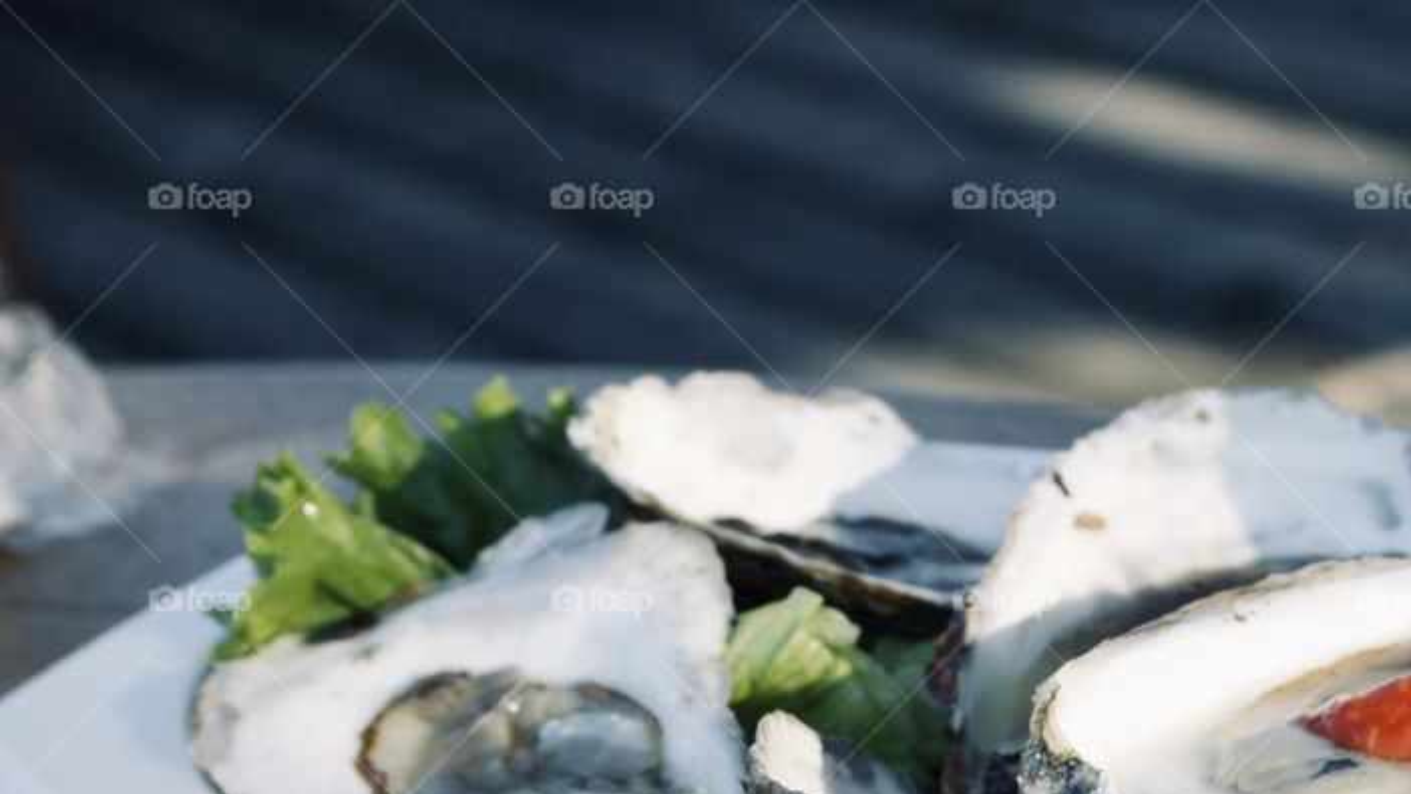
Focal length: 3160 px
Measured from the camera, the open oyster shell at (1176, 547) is 0.377 m away.
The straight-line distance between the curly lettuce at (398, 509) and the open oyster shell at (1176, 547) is 0.102 m.
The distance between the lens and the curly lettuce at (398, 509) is 0.405 m.
